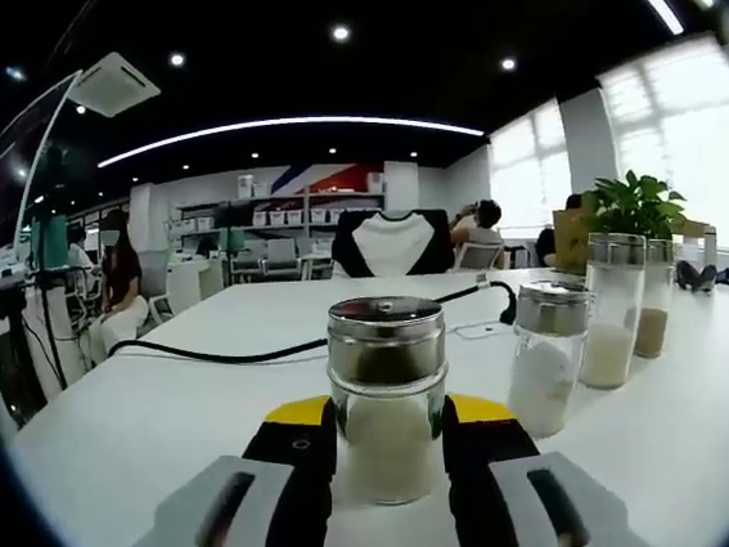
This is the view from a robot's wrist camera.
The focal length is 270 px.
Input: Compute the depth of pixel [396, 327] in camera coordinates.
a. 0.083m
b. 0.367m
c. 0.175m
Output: a
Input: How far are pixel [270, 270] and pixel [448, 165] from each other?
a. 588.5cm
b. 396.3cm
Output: b
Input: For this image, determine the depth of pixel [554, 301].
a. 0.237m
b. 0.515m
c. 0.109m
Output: c
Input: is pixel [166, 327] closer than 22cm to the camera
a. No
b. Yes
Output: a
